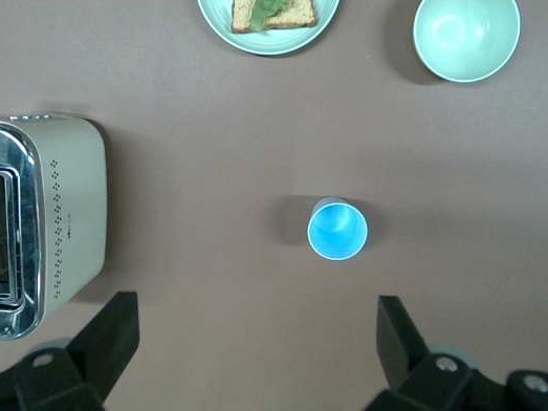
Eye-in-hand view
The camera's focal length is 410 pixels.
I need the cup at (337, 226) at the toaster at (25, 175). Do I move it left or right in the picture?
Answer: left
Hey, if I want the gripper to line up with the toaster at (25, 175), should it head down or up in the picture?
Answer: up
